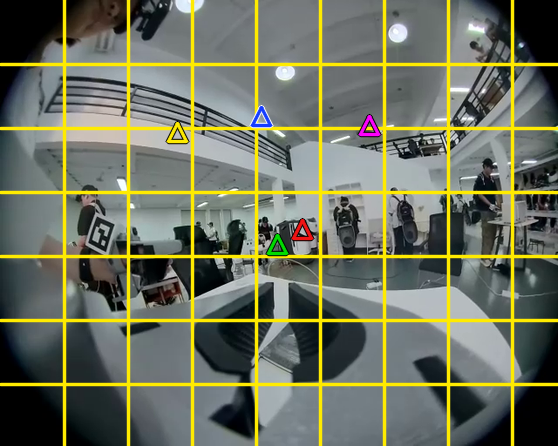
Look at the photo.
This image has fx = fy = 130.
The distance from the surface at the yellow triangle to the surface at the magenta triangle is eight hundred thirty-nine centimetres.
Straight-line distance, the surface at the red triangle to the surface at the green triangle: eighty-five centimetres.
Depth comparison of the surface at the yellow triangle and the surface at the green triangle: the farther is the surface at the green triangle.
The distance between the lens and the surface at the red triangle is three hundred six centimetres.
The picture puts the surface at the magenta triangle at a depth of five hundred forty-one centimetres.
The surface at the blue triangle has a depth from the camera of three hundred eighty-five centimetres.
